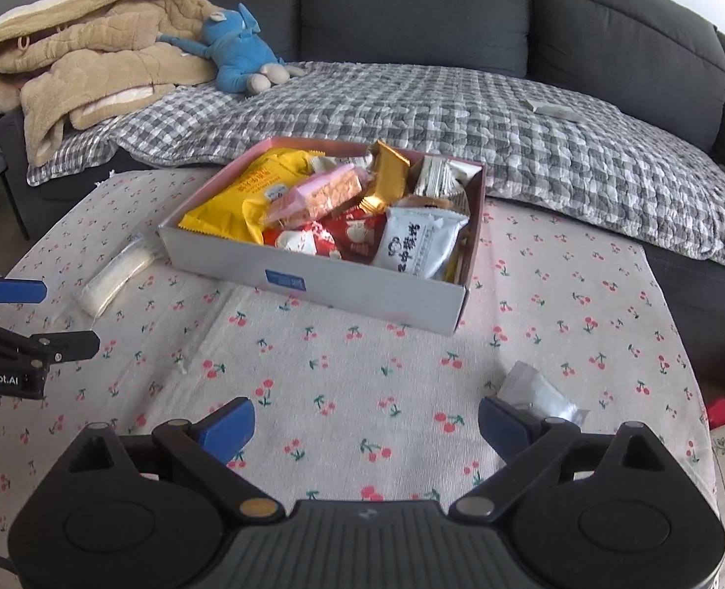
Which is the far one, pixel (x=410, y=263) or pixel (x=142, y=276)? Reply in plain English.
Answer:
Depth comparison of pixel (x=410, y=263) and pixel (x=142, y=276): the farther is pixel (x=142, y=276).
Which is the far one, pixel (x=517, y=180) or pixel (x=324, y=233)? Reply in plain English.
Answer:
Depth comparison of pixel (x=517, y=180) and pixel (x=324, y=233): the farther is pixel (x=517, y=180).
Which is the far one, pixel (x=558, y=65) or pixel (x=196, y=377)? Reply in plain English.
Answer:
Depth comparison of pixel (x=558, y=65) and pixel (x=196, y=377): the farther is pixel (x=558, y=65).
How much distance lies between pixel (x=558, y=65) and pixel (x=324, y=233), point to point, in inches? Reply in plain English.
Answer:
The vector from pixel (x=558, y=65) to pixel (x=324, y=233) has a length of 30.6 inches.
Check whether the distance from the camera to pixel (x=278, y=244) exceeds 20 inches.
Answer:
no
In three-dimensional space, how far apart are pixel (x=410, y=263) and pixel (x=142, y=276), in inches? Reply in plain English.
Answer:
Pixel (x=410, y=263) and pixel (x=142, y=276) sit about 9.9 inches from each other.
